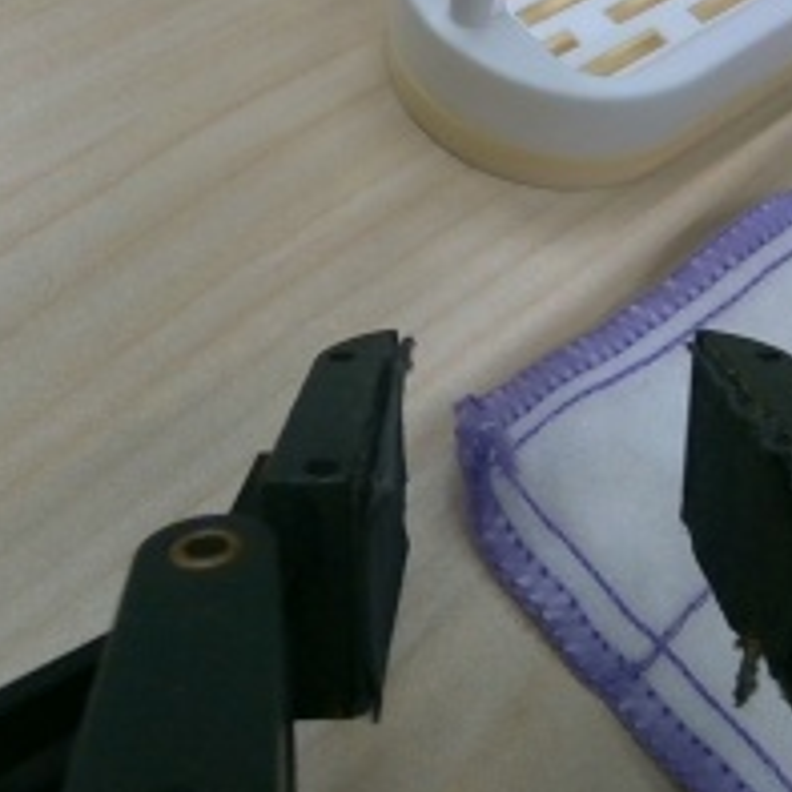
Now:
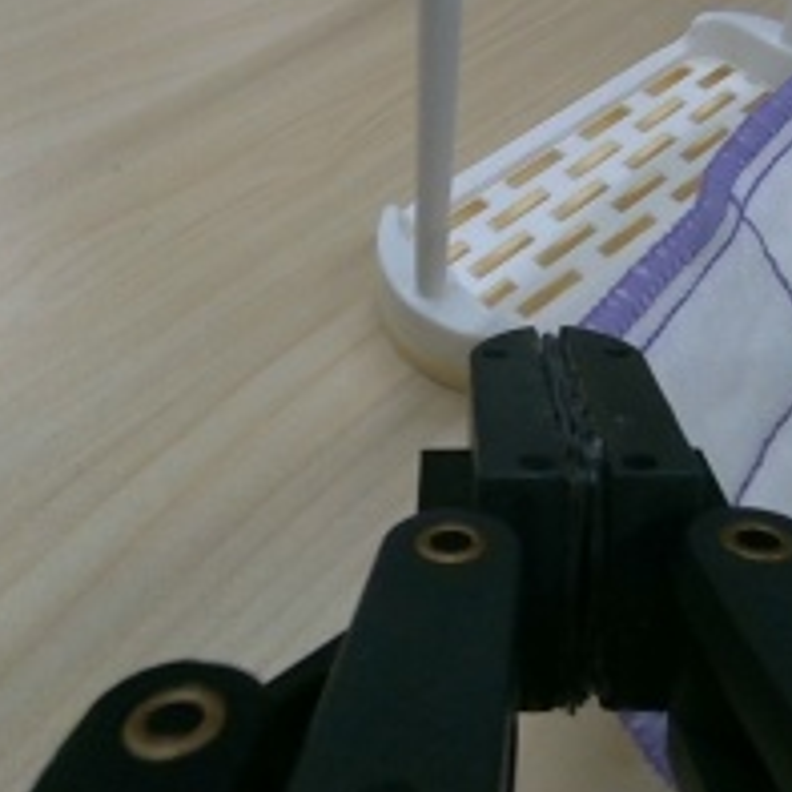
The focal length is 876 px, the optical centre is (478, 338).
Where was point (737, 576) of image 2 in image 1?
on the gripper
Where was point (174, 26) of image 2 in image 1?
out of view
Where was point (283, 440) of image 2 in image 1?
[244, 210]
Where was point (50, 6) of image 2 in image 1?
out of view
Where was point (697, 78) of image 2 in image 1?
out of view
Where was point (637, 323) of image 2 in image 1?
moved
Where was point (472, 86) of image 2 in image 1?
out of view
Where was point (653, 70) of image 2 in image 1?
out of view
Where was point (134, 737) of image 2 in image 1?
on the gripper
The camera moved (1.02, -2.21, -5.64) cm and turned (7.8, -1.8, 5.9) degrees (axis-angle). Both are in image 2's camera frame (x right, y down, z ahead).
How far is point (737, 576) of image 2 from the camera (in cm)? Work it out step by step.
Match in image 1: it moves with the camera, so can't triangulate
Depth ~ 6.6 cm
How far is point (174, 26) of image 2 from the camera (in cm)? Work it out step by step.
Match in image 1: out of view, so can't triangulate
Depth ~ 31.5 cm
